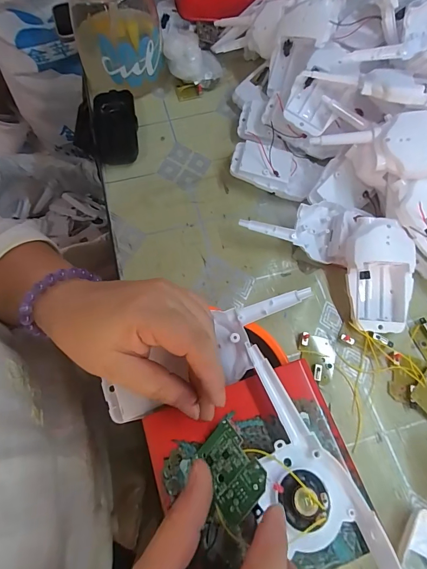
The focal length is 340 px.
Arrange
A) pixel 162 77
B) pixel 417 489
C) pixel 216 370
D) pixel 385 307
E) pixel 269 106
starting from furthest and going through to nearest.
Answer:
pixel 162 77, pixel 269 106, pixel 385 307, pixel 417 489, pixel 216 370

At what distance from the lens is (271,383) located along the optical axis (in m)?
0.23

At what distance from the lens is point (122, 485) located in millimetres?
375

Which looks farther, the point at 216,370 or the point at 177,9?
the point at 177,9

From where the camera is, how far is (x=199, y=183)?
40.4 cm

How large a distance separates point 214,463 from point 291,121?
1.080 feet

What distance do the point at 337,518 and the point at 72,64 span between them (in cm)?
74.6

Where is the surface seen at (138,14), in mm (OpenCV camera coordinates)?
(-104, -375, 431)

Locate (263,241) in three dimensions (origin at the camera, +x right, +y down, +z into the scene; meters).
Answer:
(0.055, -0.049, 0.376)

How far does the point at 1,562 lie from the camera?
8.17 inches

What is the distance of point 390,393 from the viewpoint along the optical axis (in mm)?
329

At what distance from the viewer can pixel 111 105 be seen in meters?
0.43

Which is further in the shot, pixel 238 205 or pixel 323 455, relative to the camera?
pixel 238 205

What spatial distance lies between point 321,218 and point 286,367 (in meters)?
0.19

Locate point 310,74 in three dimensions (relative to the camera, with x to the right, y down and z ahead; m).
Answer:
(0.105, -0.226, 0.346)

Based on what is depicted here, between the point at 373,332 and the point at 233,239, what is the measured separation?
167 mm

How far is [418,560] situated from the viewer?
289mm

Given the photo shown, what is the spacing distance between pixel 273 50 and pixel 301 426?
16.31 inches

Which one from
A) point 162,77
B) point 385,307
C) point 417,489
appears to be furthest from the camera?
point 162,77

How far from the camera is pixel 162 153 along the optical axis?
42.1 cm

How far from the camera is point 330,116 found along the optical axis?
0.36 metres

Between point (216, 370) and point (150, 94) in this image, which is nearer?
point (216, 370)

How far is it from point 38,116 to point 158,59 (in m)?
0.46
